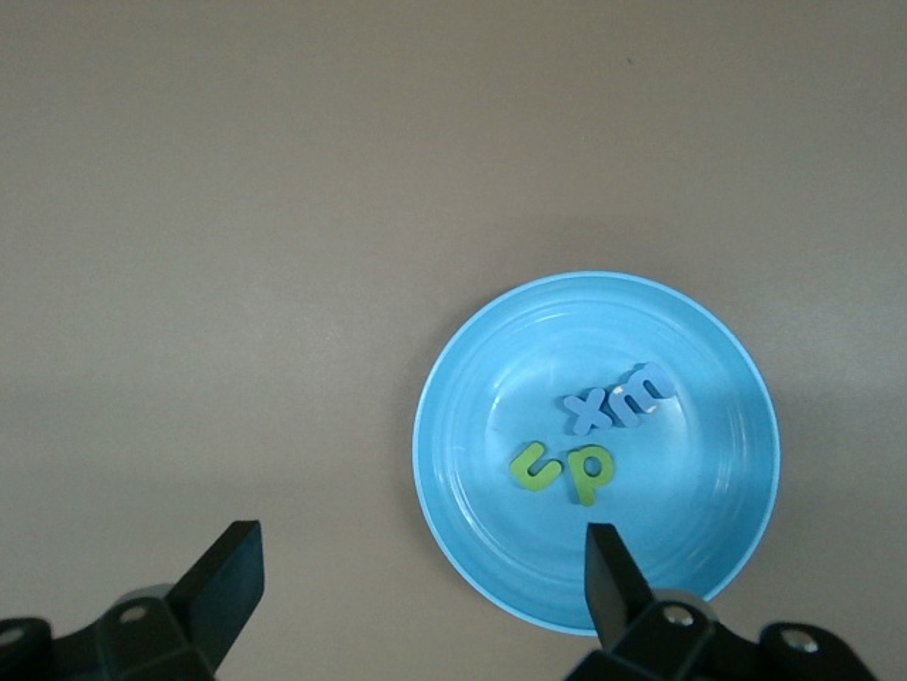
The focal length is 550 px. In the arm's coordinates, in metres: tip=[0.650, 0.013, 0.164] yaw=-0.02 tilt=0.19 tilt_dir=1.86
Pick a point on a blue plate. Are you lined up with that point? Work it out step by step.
Blue plate: pixel (709, 497)
Going straight down, the gripper lands at: (457, 479)
Offset right in the image ≈ 0.142 m
Offset up in the image ≈ -0.013 m
Image right, in the arm's axes = (cos(yaw), sin(yaw)) = (cos(-0.02), sin(-0.02)) = (1.000, -0.020)
Image up, in the arm's axes = (-sin(yaw), cos(yaw)) = (0.020, 1.000)
Move = offset right × image right + offset up × image up = 0.142 × (1.000, -0.020) + (-0.013) × (0.020, 1.000) = (0.142, -0.016) m
Goal = tip + move = (0.650, 0.013) + (0.142, -0.016) = (0.792, -0.003) m
Length of the move = √(0.142² + (-0.016)²) = 0.143 m
Lined up (within 0.02 m)? 0.143 ≥ 0.02, so no
